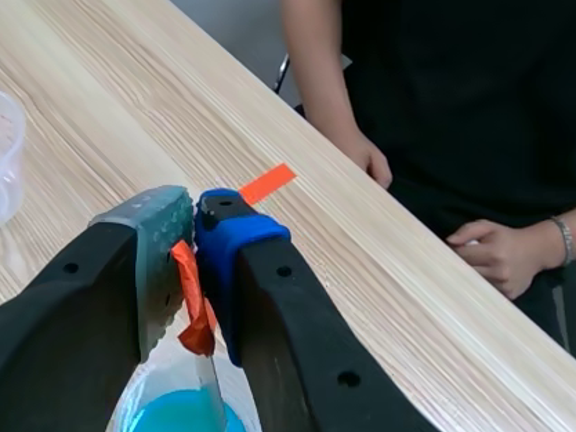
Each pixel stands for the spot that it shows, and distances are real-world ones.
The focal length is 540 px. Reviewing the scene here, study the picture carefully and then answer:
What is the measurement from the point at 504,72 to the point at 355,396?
2.063ft

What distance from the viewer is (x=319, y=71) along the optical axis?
0.707 m

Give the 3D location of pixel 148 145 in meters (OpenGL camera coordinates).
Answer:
(-0.131, 0.066, -0.496)

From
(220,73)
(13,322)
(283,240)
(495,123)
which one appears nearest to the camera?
(13,322)

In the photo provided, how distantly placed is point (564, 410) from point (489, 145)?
0.316 metres

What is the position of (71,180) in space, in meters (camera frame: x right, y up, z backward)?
(-0.187, 0.031, -0.453)

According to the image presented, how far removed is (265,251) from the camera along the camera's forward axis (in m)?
0.098

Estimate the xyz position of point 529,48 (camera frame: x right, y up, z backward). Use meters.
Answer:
(0.261, 0.182, -0.597)

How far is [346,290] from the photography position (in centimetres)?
46.6

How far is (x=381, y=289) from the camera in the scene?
0.476 meters

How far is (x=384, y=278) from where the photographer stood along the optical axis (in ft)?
1.584

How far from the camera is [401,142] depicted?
0.690 m

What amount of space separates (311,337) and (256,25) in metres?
0.970

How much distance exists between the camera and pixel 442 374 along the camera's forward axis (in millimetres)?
445

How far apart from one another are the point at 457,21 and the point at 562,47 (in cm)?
11.2

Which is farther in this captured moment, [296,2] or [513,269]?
[296,2]

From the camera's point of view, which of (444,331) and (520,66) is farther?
(520,66)

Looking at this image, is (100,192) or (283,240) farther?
(100,192)

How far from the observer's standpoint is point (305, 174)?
1.731 feet

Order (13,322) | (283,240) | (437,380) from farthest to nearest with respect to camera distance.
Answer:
(437,380), (283,240), (13,322)

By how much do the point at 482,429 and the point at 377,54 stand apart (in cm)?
46.8

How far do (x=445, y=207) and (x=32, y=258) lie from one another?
0.491m

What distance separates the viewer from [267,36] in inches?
39.17
